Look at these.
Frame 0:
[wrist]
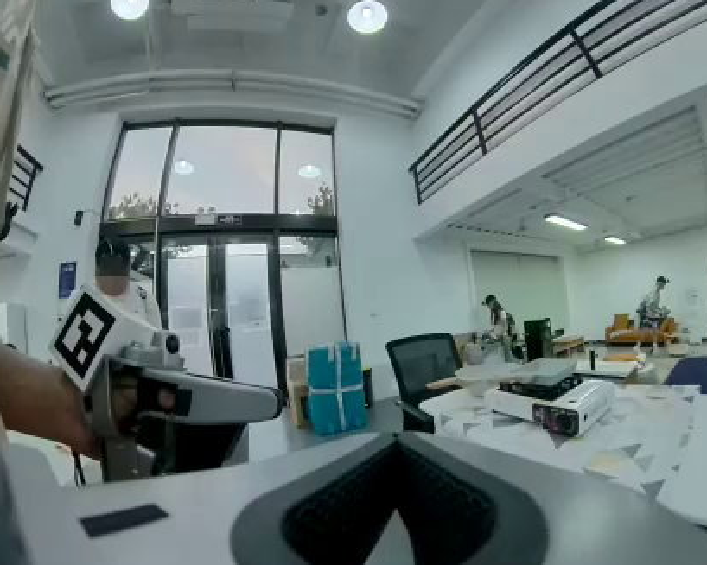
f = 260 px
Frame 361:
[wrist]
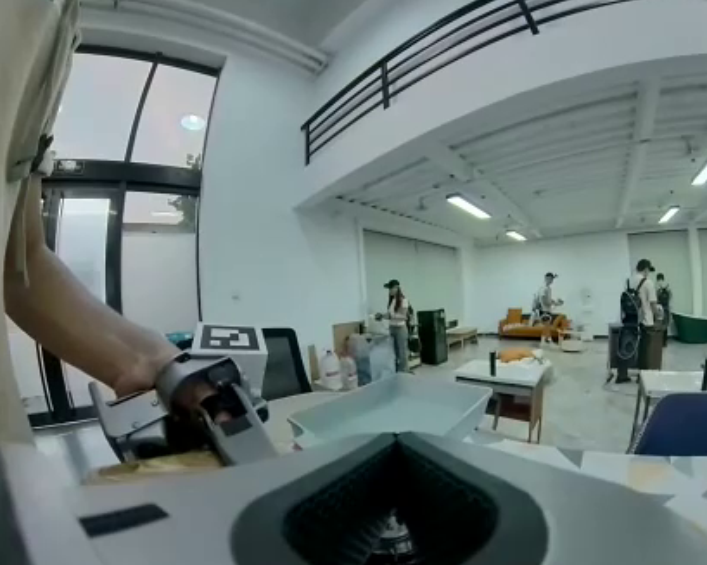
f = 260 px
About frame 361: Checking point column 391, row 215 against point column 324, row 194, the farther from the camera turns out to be point column 391, row 215.
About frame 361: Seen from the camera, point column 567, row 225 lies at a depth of 4.29 m.
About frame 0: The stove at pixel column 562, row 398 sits 0.52 m from the camera.
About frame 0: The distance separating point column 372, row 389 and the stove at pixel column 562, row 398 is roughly 3.07 m.
